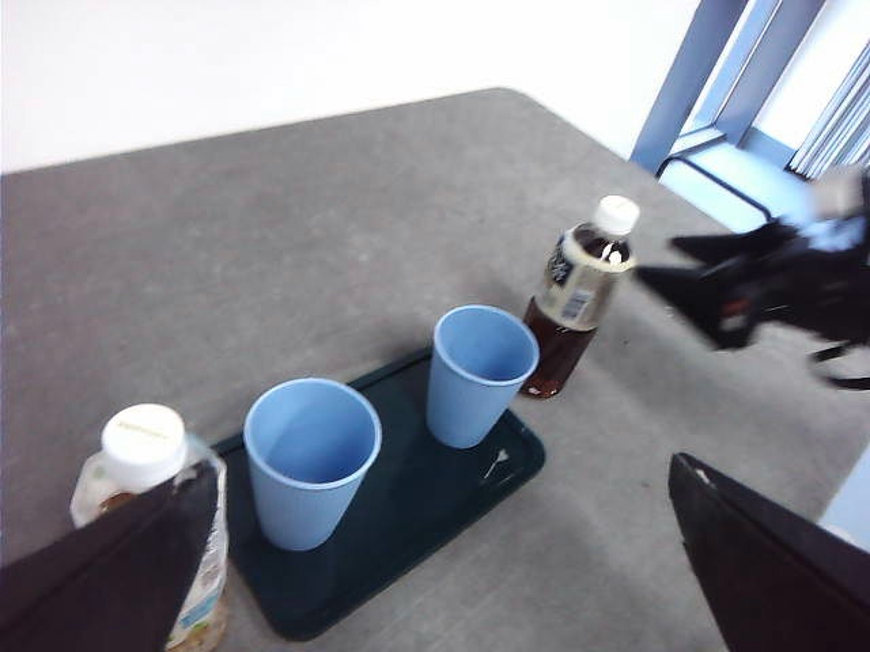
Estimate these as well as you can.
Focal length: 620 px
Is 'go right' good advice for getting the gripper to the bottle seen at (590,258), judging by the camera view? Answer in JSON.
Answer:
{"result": "yes"}
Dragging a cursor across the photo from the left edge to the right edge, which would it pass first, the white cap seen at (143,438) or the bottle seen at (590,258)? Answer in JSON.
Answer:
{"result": "the white cap"}
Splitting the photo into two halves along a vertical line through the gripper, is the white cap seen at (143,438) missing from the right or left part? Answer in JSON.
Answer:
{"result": "right"}
